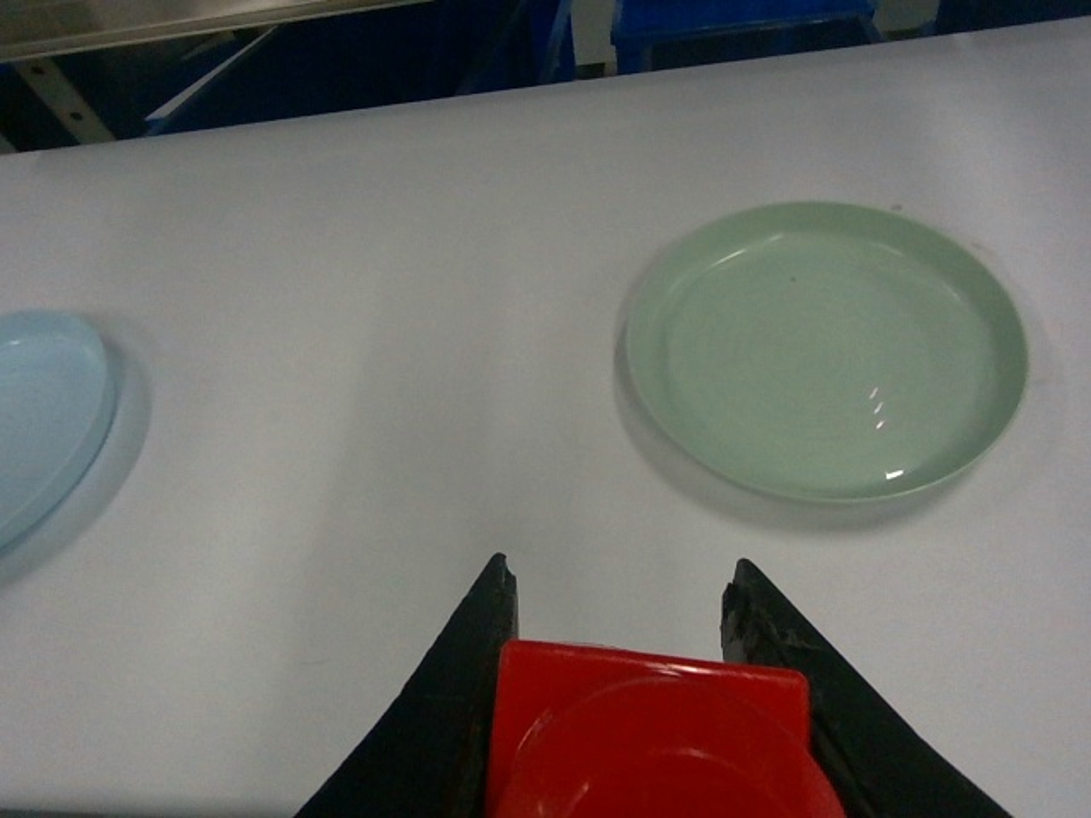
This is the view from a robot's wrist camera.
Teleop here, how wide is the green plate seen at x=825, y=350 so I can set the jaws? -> 18.7 cm.
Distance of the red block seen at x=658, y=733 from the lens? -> 6.4 cm.
